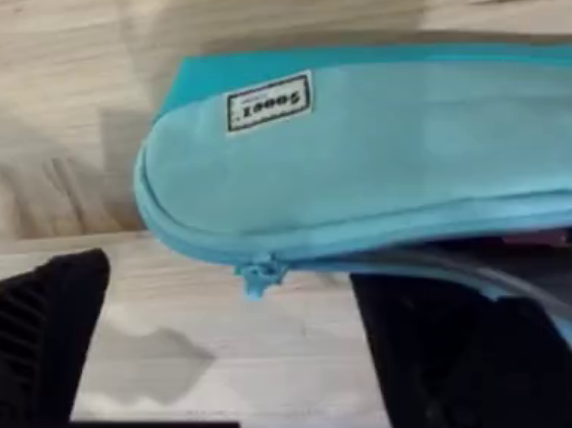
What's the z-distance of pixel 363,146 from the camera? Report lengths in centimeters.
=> 18.1
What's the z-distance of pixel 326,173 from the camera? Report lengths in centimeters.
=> 18.0
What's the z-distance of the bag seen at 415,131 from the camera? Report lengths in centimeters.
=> 18.0
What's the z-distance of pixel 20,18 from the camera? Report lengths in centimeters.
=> 23.6
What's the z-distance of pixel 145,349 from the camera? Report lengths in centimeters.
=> 32.7
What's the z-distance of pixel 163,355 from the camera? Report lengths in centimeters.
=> 32.9
